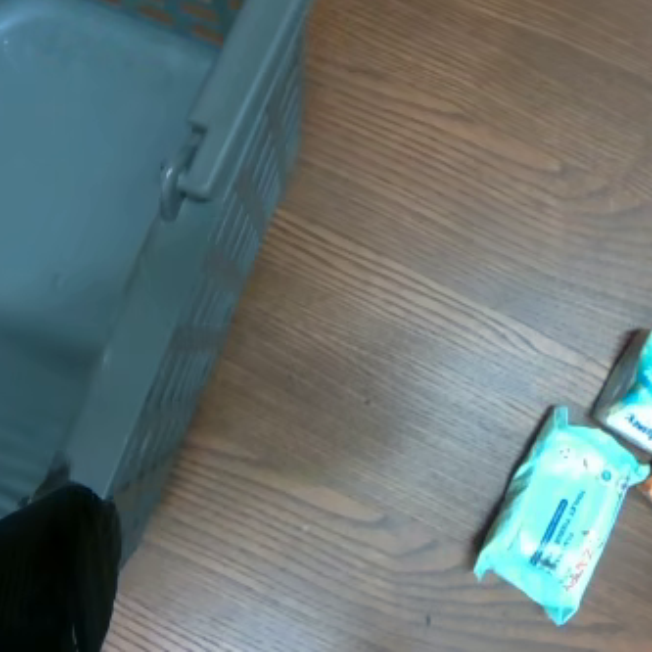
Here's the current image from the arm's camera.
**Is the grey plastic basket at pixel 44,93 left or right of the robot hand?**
left

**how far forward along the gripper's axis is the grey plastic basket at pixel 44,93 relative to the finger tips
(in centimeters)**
37.1

